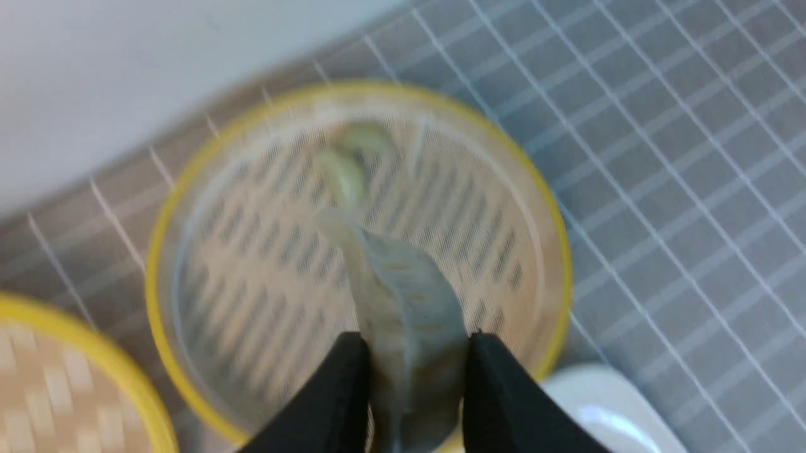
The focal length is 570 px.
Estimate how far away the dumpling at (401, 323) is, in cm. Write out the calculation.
True size ≈ 2.1 cm
Endpoints: (361, 333), (461, 310)
Size in pixels = √((461 - 361)² + (333 - 310)²) = 103 px
Distance from the camera = focal length × true size / size in pixels = 570 × 2.1 / 103 = 11.6 cm
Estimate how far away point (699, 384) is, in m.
0.411
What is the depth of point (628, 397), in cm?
39.2
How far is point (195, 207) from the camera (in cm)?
37.2
